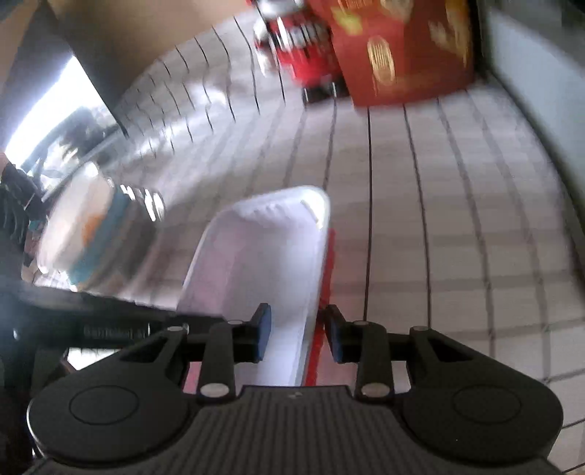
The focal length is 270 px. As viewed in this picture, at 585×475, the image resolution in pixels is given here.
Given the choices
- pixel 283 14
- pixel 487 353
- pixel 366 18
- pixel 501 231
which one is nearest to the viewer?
pixel 487 353

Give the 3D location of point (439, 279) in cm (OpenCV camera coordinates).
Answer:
(10.6, 2.4, 17.9)

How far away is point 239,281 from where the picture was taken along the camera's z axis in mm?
201

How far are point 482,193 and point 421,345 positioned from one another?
7.51 inches

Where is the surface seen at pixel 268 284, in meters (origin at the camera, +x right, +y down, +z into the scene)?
(-0.018, 0.027, 0.188)

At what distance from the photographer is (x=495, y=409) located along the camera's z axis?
3.9cm

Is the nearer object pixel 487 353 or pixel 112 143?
pixel 487 353

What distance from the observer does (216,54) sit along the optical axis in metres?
0.418

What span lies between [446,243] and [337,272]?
0.092 meters

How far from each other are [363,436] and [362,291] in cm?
16.4

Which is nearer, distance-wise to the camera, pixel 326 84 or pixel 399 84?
pixel 399 84

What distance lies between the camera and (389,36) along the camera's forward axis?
8.43 inches

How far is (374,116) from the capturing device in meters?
0.304

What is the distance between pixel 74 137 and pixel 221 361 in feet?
2.373

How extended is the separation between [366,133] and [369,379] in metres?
0.291

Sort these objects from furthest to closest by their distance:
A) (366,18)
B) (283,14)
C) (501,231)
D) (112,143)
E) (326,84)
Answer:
(112,143)
(326,84)
(283,14)
(366,18)
(501,231)

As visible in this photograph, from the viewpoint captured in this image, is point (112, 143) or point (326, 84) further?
point (112, 143)

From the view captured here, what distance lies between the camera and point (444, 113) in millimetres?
263

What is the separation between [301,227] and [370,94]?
21.8 cm

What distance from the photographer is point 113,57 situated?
1.336ft

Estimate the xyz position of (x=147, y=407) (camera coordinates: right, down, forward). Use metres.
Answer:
(-0.032, 0.035, 0.044)

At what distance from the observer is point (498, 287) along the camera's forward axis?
15.6cm

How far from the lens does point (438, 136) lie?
248 millimetres
